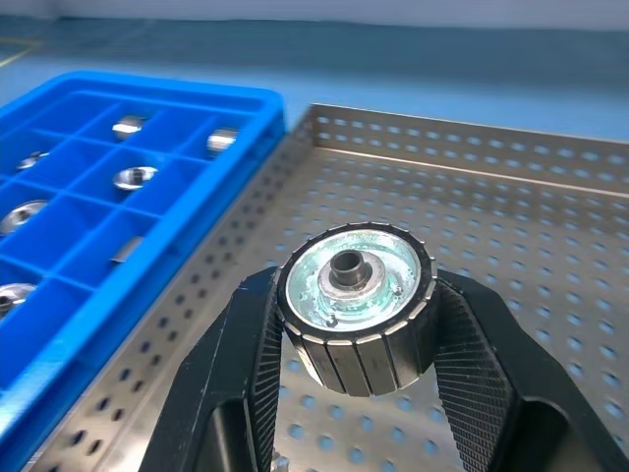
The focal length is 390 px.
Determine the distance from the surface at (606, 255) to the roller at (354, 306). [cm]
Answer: 24.7
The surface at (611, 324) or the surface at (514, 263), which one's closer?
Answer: surface at (611, 324)
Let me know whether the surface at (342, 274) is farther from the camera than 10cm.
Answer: No
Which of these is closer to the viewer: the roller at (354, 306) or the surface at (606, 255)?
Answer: roller at (354, 306)
